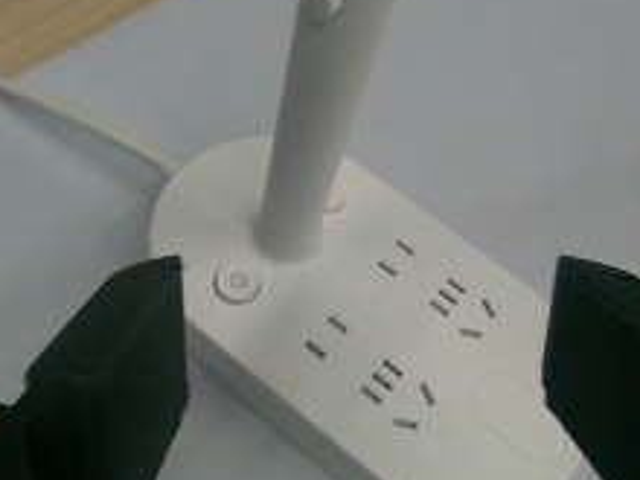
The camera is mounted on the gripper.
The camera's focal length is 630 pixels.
Camera distance of the spot at pixel (368, 33)? Report lengths in centimetres. Round it.
Approx. 15cm

I'd like the distance from the camera to the power button at (234, 283). Report lengths in centimetres. Round it.
Approx. 22cm

Depth comparison between the spot at pixel (434, 315) and the spot at pixel (478, 187): which is farther?
The spot at pixel (478, 187)

How far is the spot at pixel (498, 219) from me, looking through this camera? Report lengths in centimetres. Round it.
Approx. 30cm

Checking: how far is the spot at pixel (481, 82) from my camera right now? Report lengths in centimetres. Round it.
Approx. 35cm

